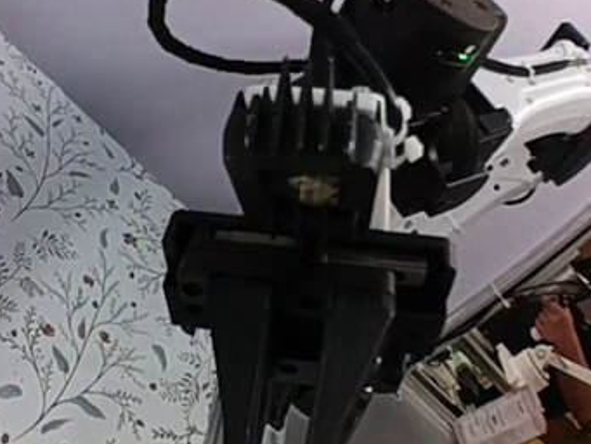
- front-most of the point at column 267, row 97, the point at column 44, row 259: The point at column 267, row 97.
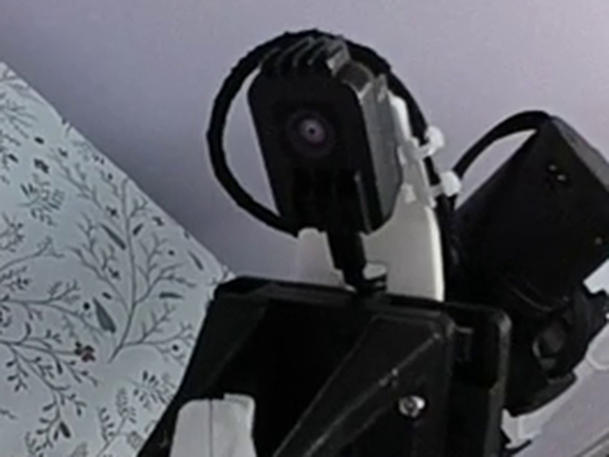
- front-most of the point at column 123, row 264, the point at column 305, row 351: The point at column 305, row 351.
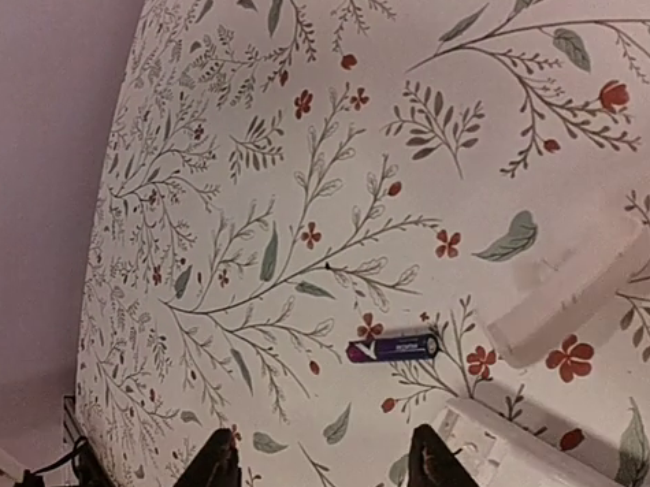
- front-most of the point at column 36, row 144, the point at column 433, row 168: The point at column 433, row 168.
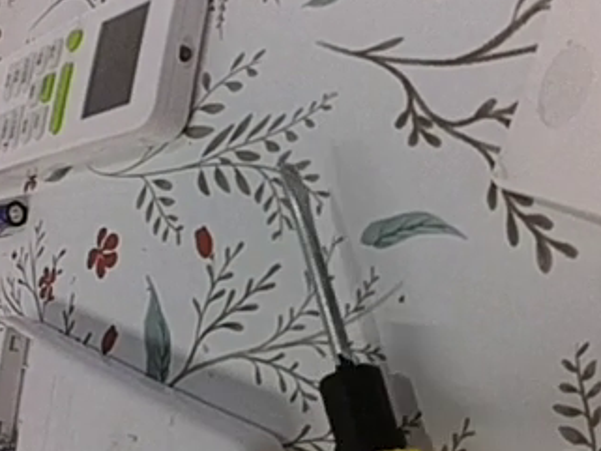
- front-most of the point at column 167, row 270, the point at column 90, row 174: The point at column 167, row 270.
